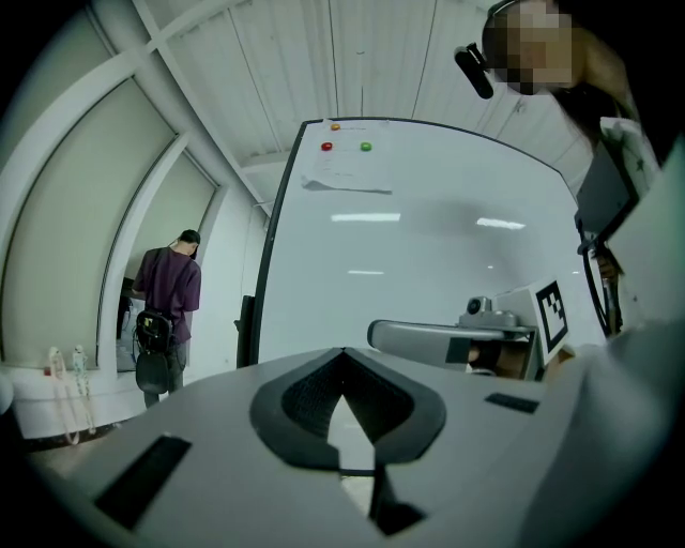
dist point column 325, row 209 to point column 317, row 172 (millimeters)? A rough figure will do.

about 110 millimeters

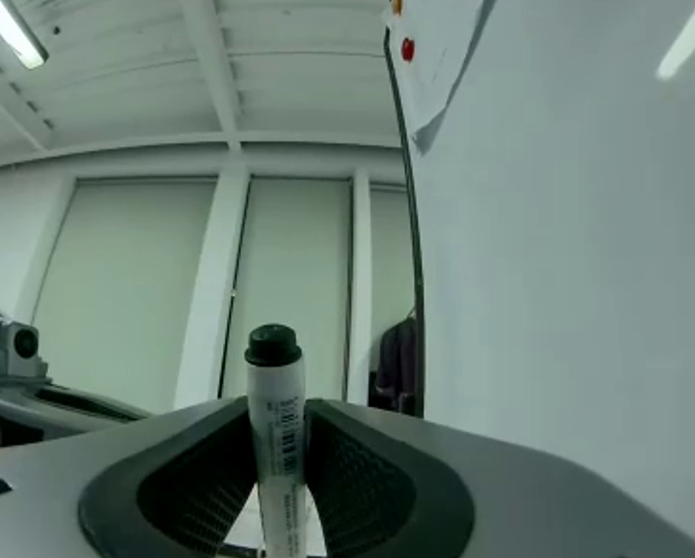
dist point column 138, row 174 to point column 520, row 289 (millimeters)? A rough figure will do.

about 2701 millimeters

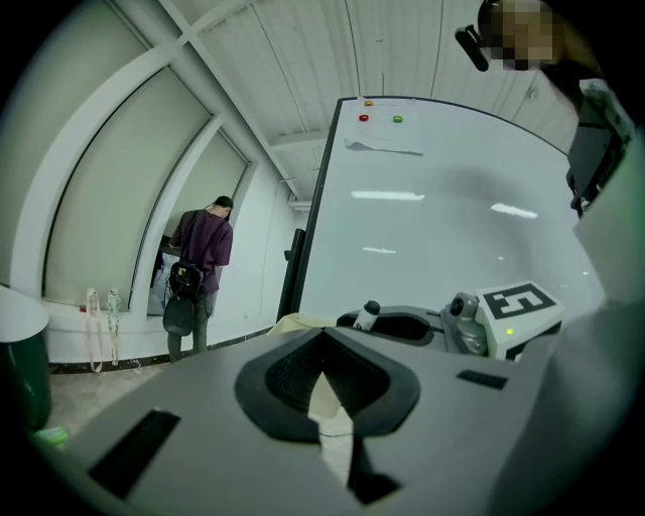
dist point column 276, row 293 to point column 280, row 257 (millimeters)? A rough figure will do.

about 715 millimeters

